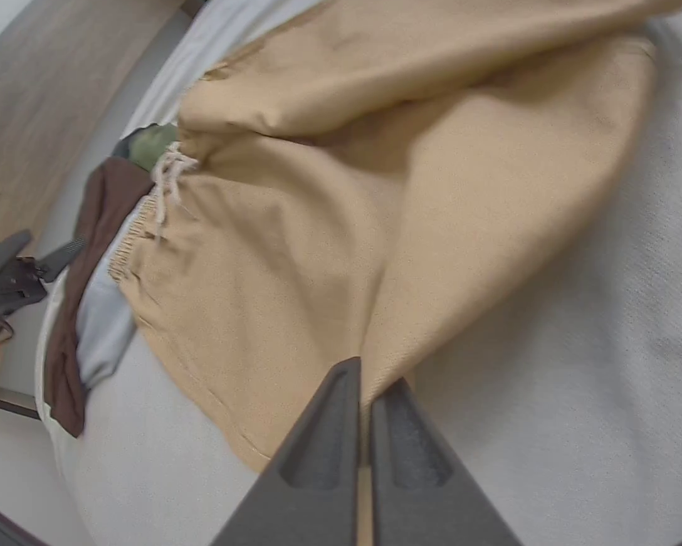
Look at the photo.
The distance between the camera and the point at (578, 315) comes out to eleven centimetres.
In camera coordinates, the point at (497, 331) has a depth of twelve centimetres.
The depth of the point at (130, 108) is seventy-nine centimetres.
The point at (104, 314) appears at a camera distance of thirty-five centimetres.
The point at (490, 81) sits twelve centimetres from the camera.
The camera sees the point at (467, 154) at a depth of eleven centimetres.
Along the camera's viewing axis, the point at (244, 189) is twenty-three centimetres out.
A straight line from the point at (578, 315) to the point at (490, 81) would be eleven centimetres long.
